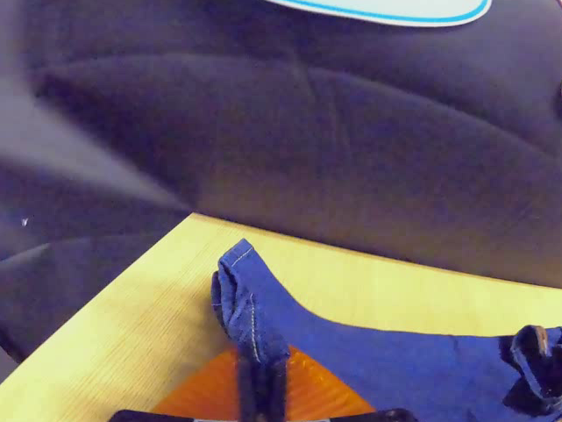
Operator: Compute the depth of the wooden counter at pixel x=117, y=346 in camera coordinates. Tell me briefly.
Robot: Looks like 8.8 in.
Operator: I'd like the distance from the camera to the jeans at pixel x=406, y=377. Tell me briefly.
Robot: Looks like 8.7 in.
Operator: What is the depth value of the spot at pixel x=270, y=136? Tell me briefly.
Robot: Depth: 12.4 in.
Operator: How far is the spot at pixel x=379, y=181 from where the picture was taken? Tell me briefly.
Robot: 12.8 in.
Operator: Less than 23 in from the camera: is that where the spot at pixel x=288, y=52 is? Write 1 for yes and 0 for no.
Robot: 1
Operator: Which is nearest the camera out of the spot at pixel x=138, y=135 and the spot at pixel x=379, y=261? Answer in a sentence.
Robot: The spot at pixel x=138, y=135 sits closer.
